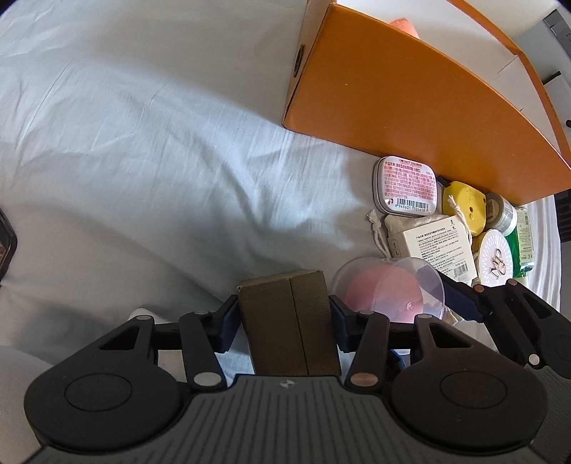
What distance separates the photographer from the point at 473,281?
0.18m

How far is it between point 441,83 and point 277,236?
13.8cm

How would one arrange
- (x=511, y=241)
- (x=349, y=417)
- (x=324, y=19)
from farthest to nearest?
1. (x=511, y=241)
2. (x=324, y=19)
3. (x=349, y=417)

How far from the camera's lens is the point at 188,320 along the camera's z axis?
0.09 meters

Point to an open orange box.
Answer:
(410, 103)

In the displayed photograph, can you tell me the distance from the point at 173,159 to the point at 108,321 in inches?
4.52

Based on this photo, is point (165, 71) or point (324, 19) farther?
point (165, 71)

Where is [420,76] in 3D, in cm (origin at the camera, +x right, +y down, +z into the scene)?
(7.1, -8.7, 11.0)

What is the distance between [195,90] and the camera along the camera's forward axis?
172mm

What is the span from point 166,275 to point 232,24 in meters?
0.23

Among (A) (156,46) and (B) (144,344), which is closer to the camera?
(B) (144,344)

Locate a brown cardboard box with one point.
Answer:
(288, 322)

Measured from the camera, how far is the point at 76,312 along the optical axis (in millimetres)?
130

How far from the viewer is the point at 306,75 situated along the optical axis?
0.13m

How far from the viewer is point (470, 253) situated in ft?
0.59

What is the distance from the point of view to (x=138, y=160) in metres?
0.15

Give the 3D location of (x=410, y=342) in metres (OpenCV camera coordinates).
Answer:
(0.046, 0.038, 0.086)

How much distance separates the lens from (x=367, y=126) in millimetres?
165

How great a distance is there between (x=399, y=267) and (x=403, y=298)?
1.8 cm

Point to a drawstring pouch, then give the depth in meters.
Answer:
(404, 223), 0.181 meters
